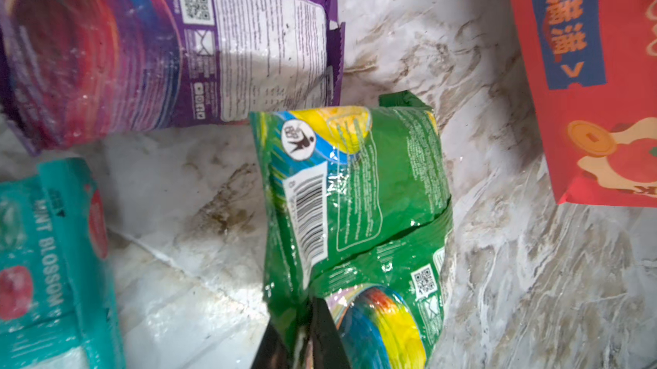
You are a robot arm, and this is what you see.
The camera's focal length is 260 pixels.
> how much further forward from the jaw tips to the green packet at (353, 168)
17 mm
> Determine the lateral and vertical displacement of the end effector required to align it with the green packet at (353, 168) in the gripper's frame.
17 mm to the right; 47 mm up
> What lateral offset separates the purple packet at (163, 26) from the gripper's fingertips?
52 mm to the left
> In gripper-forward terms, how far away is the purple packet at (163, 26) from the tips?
45 mm
